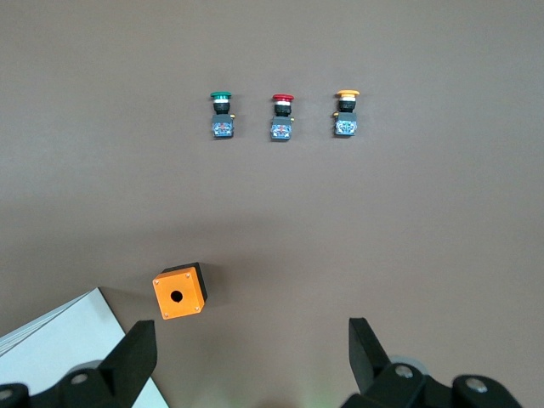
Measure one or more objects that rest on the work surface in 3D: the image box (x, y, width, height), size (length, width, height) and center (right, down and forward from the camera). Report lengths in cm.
1. small toy figure: [333, 90, 27, 47]; [7.9, 3.9, 2.9]; [13.1, -16.3, 59.1] cm
2. small toy figure: [271, 94, 23, 46]; [7.8, 3.4, 2.7]; [1.9, -15.6, 59.5] cm
3. small toy figure: [210, 91, 25, 47]; [7.8, 3.5, 2.7]; [-8.8, -16.0, 59.6] cm

